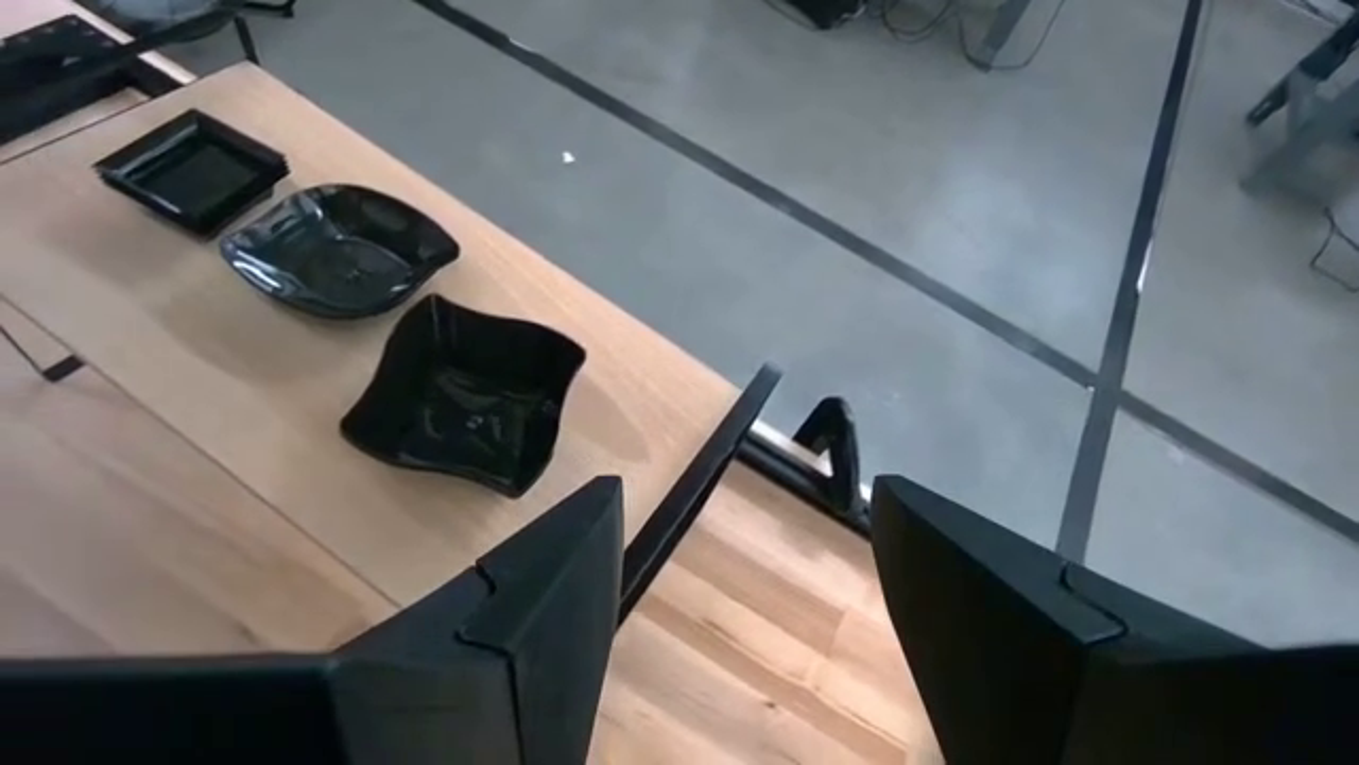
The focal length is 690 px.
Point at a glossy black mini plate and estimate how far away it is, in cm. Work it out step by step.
Pixel: (455, 415)
Endpoints: (379, 364), (558, 427)
Size in pixels = √((558 − 379)² + (427 − 364)²) = 190 px
Actual size ≈ 8.6 cm
Distance = focal length × actual size / size in pixels = 690 × 8.6 / 190 = 31.2 cm
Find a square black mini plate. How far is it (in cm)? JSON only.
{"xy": [196, 168], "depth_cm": 36.8}
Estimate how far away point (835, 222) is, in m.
2.03
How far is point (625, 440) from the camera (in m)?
0.36
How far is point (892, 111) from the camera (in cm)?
240.0
